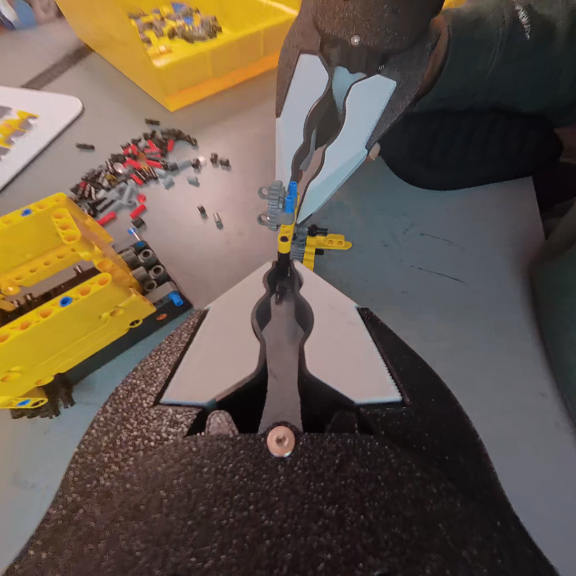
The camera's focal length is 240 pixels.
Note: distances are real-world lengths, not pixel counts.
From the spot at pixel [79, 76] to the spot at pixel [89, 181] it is 227mm.
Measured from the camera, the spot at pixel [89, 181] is 231mm away.
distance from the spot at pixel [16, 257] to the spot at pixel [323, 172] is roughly 184mm
